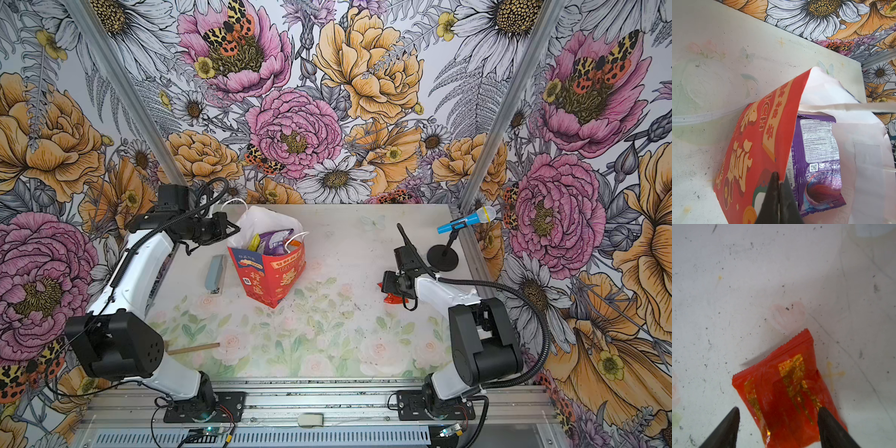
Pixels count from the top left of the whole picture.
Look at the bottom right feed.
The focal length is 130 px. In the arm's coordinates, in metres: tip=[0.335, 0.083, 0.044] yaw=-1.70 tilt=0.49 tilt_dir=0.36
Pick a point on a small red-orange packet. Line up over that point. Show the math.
Small red-orange packet: at (785, 390)
Going straight down, the gripper lands at: (779, 410)
Gap right in the image: about 0.005 m
Gap up in the image: about 0.015 m
Image right, in the arm's axes = (cos(yaw), sin(yaw)) = (cos(-1.70), sin(-1.70)) = (-0.129, -0.992)
Image up, in the arm's axes = (-sin(yaw), cos(yaw)) = (0.992, -0.129)
Move = gap right * image right + gap up * image up = 0.005 * (-0.129, -0.992) + 0.015 * (0.992, -0.129) = (0.014, -0.007) m
Goal = tip + move = (0.335, 0.083) + (0.014, -0.007) = (0.349, 0.076) m
Distance to move = sqrt(0.014^2 + (-0.007)^2) = 0.016 m
Already lined up (within 0.02 m)? 0.016 < 0.02, so yes
